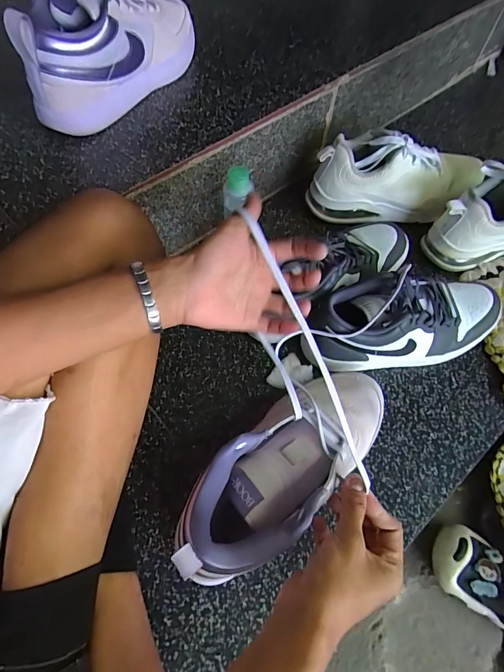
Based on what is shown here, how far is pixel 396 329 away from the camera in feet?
1.492

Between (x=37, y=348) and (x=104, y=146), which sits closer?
(x=37, y=348)

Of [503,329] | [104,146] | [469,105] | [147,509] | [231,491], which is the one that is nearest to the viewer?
[231,491]

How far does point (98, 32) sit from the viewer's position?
434mm

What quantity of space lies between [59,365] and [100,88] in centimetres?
36.2

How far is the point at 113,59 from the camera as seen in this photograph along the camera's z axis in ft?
1.522

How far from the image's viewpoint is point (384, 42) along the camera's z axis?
633mm

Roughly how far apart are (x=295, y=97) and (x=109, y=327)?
0.459 metres

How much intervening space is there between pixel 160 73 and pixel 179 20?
8.2 cm

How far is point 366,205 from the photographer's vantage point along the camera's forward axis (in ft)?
2.033

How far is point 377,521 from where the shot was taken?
0.361 m

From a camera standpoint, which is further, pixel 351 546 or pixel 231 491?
pixel 231 491

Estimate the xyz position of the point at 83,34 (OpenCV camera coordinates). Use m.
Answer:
(-0.184, -0.328, 0.422)

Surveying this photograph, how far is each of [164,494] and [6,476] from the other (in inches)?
6.80

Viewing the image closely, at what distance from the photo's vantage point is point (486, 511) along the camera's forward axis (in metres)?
0.565

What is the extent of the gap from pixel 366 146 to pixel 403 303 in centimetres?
27.9

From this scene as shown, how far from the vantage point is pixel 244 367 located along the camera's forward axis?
0.528 meters

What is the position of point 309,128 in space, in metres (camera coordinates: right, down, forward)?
(0.094, -0.340, 0.634)

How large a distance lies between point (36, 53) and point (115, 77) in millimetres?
94

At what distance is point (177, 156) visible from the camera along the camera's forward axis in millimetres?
493

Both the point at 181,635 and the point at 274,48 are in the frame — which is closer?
the point at 181,635

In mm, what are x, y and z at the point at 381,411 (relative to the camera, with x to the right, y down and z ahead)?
(153, 89, 461)

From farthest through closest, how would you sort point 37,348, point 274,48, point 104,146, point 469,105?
point 469,105 → point 274,48 → point 104,146 → point 37,348
